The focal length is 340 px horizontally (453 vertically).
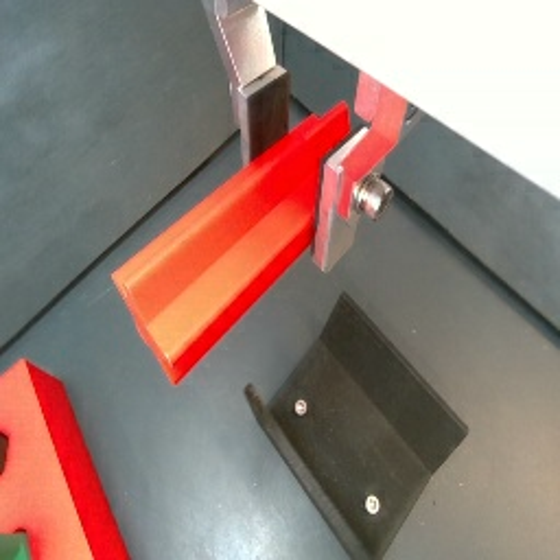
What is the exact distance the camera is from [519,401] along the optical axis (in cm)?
28.1

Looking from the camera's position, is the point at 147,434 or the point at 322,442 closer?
the point at 322,442

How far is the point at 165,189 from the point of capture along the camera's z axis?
1.241 feet

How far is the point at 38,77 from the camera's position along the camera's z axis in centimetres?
31.5

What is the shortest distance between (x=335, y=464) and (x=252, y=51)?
230 millimetres

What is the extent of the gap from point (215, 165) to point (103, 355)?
0.20 m

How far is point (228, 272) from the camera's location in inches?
4.64

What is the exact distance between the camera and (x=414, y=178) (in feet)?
1.14

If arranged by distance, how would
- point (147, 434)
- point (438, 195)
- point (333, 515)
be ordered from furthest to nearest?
point (438, 195)
point (147, 434)
point (333, 515)

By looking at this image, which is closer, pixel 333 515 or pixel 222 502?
pixel 333 515

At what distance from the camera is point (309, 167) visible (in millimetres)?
143

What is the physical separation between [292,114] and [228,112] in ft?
0.26

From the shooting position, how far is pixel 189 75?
1.222ft

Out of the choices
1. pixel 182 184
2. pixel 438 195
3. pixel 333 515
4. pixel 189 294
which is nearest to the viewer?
pixel 189 294

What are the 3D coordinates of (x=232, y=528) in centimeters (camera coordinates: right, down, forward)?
(-3.1, 14.4, 26.5)

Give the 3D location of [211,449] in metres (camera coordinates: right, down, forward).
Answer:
(-0.052, 0.105, 0.287)

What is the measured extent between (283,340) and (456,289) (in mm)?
167

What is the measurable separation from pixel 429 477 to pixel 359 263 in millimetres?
153

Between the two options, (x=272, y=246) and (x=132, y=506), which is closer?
(x=272, y=246)

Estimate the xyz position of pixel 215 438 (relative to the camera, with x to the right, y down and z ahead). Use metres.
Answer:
(-0.049, 0.099, 0.290)

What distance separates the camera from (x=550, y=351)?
29.4 cm

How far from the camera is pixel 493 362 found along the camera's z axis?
0.29m

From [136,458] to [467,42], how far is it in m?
0.31
